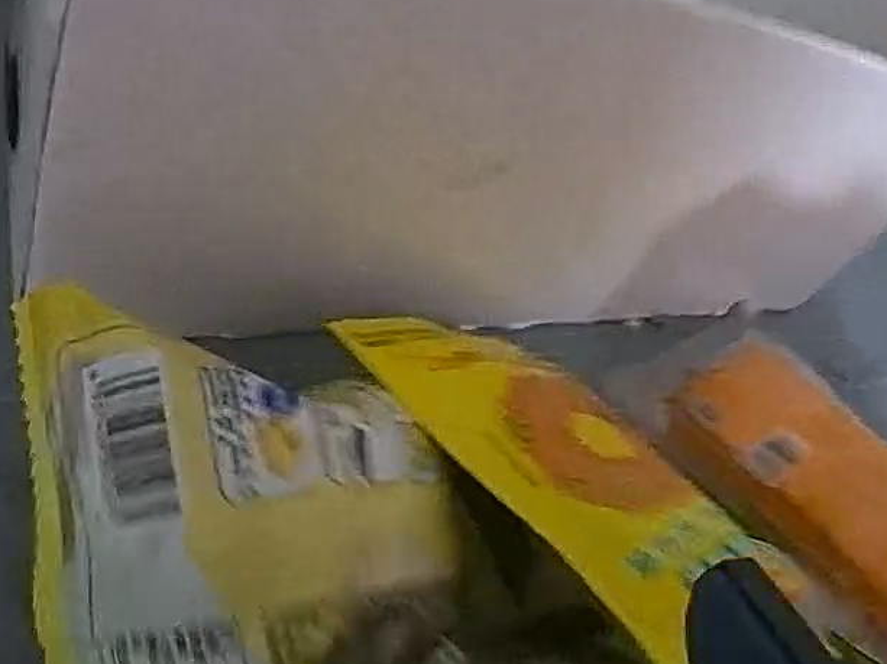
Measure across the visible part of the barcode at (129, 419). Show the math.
Actual size ≈ 2.7 cm
Edge pixels: (120, 358), (144, 520)
Size in pixels = √((144 - 120)² + (520 - 358)²) = 164 px
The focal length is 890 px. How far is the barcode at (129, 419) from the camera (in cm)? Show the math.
Depth = focal length × actual size / size in pixels = 890 × 2.7 / 164 = 14.7 cm
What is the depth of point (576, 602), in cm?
15.2
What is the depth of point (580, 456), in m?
0.173
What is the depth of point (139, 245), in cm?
18.4
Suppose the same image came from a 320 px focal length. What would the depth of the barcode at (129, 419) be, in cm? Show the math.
Depth = focal length × actual size / size in pixels = 320 × 2.7 / 164 = 5.3 cm
